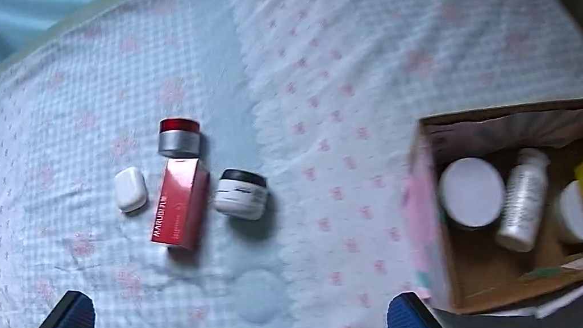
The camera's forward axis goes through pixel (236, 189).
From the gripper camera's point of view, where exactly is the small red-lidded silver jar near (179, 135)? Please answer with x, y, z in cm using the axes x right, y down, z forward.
-7.3, -7.5, 41.9
